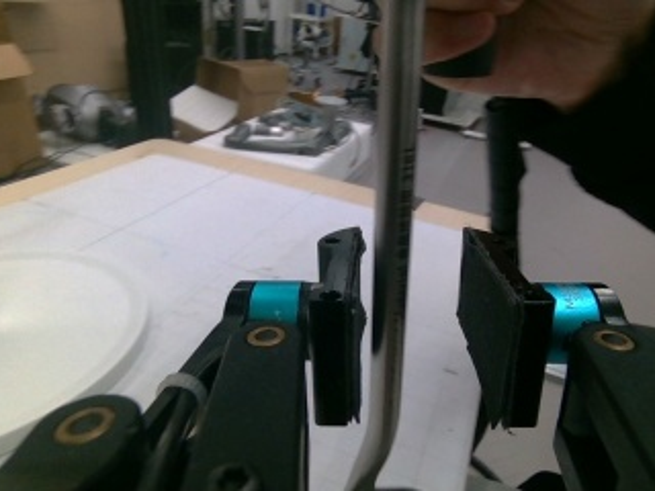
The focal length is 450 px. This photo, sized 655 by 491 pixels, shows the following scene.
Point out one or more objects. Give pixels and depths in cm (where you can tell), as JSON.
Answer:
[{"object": "shaft", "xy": [396, 205]}, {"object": "white disc", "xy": [48, 316], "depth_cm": 33.7}]

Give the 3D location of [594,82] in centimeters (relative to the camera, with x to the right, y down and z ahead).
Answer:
(10.7, -6.5, 16.8)

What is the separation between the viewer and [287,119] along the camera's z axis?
2.35m

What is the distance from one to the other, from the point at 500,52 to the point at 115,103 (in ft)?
8.78

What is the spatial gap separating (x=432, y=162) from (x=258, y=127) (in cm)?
113.0

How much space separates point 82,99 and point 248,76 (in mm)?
850

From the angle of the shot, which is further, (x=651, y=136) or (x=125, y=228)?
(x=125, y=228)

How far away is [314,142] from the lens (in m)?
2.12

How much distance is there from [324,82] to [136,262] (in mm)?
3861

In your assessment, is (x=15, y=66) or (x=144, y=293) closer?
(x=144, y=293)

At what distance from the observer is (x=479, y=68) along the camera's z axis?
142 millimetres

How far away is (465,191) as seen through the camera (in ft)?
7.75

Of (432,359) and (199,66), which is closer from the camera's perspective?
(432,359)

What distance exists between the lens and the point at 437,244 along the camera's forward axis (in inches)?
19.44

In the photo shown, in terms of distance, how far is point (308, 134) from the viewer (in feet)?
7.21

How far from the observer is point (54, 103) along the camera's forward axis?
2.33 metres

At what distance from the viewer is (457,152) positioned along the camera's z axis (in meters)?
2.96

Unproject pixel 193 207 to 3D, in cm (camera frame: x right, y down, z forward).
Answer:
(-15.2, -4.4, 52.8)
